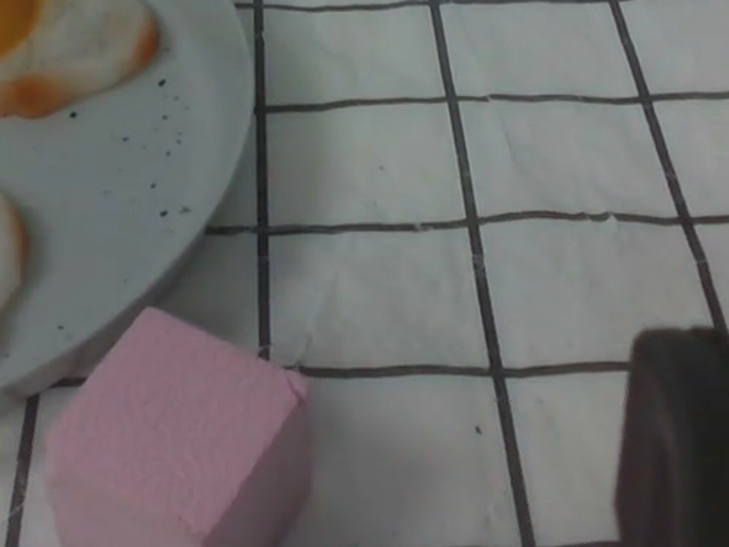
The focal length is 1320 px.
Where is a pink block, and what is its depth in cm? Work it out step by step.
Location: (175, 452)
Endpoints: (69, 404), (289, 525)
Size in pixels = √((289 − 69)² + (525 − 404)²) = 251 px
Actual size ≈ 4.6 cm
Distance = focal length × actual size / size in pixels = 1320 × 4.6 / 251 = 24.2 cm
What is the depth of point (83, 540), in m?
0.238
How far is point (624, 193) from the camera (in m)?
0.304
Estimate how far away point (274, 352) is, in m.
0.278
